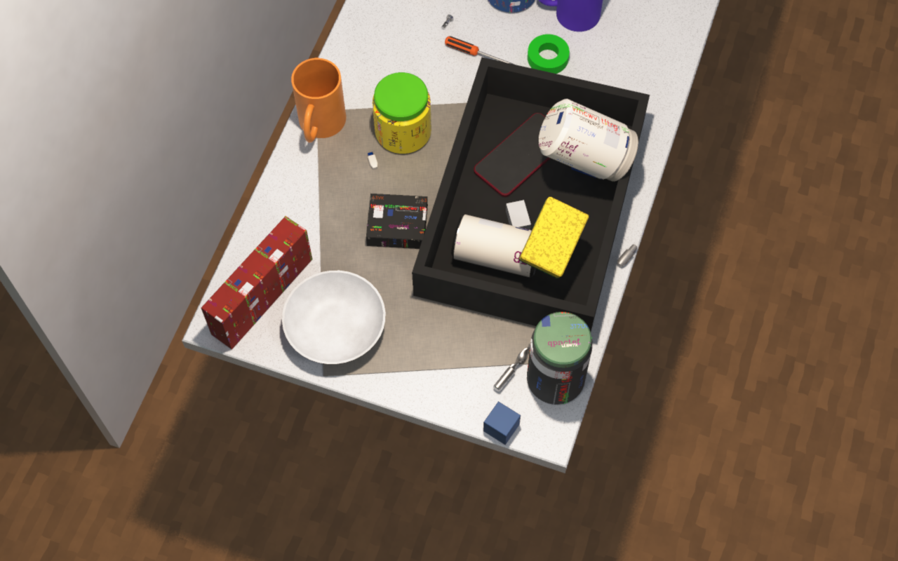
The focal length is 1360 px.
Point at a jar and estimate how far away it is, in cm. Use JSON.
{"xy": [559, 357], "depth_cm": 176.2}
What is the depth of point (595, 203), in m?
2.026
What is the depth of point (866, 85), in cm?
292.6
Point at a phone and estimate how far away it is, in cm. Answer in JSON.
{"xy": [513, 158], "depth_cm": 205.2}
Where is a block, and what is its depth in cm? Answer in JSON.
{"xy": [518, 214], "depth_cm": 199.1}
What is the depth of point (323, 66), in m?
2.034
